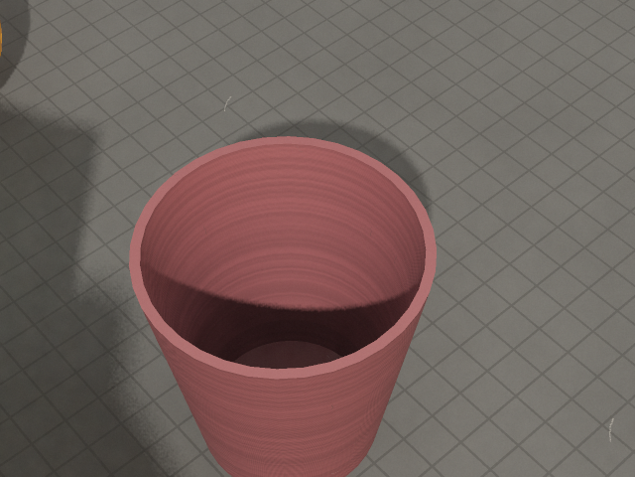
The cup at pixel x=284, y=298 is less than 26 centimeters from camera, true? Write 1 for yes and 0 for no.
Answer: 0
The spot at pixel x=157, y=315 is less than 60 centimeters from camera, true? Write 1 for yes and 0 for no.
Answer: 1
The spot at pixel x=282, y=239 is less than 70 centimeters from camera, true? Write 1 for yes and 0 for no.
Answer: 1
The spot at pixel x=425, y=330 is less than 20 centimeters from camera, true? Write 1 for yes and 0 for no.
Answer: 0
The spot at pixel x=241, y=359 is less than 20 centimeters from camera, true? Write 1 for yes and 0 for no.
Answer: 0
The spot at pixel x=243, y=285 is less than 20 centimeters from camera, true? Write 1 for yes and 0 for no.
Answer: 0
